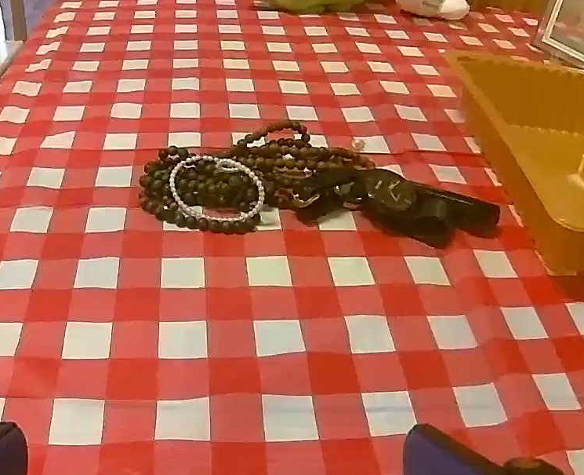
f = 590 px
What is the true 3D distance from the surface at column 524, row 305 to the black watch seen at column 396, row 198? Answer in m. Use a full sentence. Taking depth into account, the surface at column 524, row 305 and the black watch seen at column 396, row 198 are 0.116 m apart.
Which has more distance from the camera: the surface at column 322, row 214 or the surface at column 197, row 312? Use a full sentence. When the surface at column 197, row 312 and the surface at column 322, row 214 are compared by camera distance, the farther is the surface at column 322, row 214.
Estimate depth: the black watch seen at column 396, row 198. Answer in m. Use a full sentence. In camera coordinates, the black watch seen at column 396, row 198 has a depth of 0.407 m.
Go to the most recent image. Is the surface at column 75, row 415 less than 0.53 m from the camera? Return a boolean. True
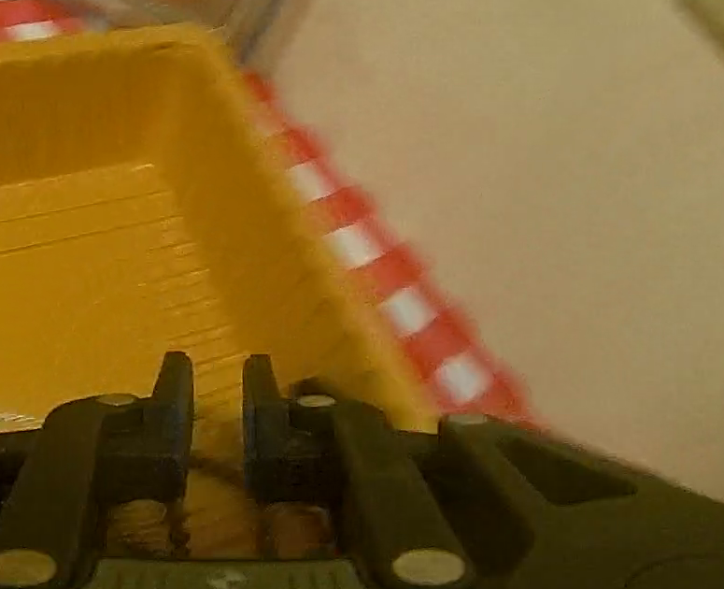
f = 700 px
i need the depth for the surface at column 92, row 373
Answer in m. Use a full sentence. In camera coordinates, the surface at column 92, row 373 has a depth of 0.270 m.
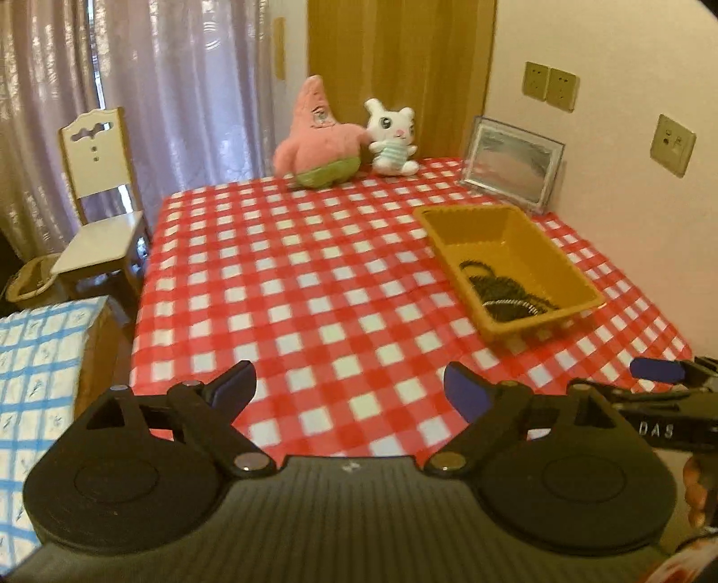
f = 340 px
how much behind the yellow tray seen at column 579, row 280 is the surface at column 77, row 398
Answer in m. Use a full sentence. Relative to the camera, the surface at column 77, row 398 is deeper than the yellow tray seen at column 579, row 280 by 0.152 m.
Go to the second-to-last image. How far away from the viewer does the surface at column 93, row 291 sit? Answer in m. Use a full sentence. The range from the camera to the surface at column 93, row 291 is 0.286 m.
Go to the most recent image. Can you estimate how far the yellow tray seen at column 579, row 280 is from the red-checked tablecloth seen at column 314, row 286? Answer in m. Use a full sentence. The distance from the red-checked tablecloth seen at column 314, row 286 to the yellow tray seen at column 579, row 280 is 0.387 m.
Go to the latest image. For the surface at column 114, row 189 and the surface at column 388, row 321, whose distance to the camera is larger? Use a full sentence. Comparing the surface at column 114, row 189 with the surface at column 388, row 321, the object at greater depth is the surface at column 114, row 189.
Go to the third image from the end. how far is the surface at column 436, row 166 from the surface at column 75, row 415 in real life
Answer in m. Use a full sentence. Measured in 3D, the distance from the surface at column 75, row 415 to the surface at column 436, row 166 is 0.344 m.
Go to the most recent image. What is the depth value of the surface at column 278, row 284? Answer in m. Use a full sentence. Relative to the camera, the surface at column 278, row 284 sits at a depth of 0.470 m.
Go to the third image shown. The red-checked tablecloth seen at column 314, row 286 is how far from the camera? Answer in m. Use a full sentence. The distance from the camera to the red-checked tablecloth seen at column 314, row 286 comes out to 0.472 m.
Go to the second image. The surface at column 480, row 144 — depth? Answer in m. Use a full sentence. The estimated depth of the surface at column 480, row 144 from the camera is 0.426 m.
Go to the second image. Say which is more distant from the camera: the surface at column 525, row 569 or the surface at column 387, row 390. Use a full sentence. Checking the surface at column 525, row 569 against the surface at column 387, row 390, the farther from the camera turns out to be the surface at column 387, row 390.
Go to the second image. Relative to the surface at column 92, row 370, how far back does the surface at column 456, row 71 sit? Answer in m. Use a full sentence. The surface at column 456, row 71 sits deeper in the scene than the surface at column 92, row 370, by 0.148 m.
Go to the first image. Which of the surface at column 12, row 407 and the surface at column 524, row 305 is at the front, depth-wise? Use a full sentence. In the comparison between the surface at column 12, row 407 and the surface at column 524, row 305, the closer to the camera is the surface at column 12, row 407.
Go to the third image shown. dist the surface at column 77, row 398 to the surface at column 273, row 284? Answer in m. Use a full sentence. Measured point to point, the surface at column 77, row 398 and the surface at column 273, row 284 are 0.598 m apart.
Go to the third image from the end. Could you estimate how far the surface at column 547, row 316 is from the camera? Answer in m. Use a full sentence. The camera sees the surface at column 547, row 316 at a depth of 0.355 m.
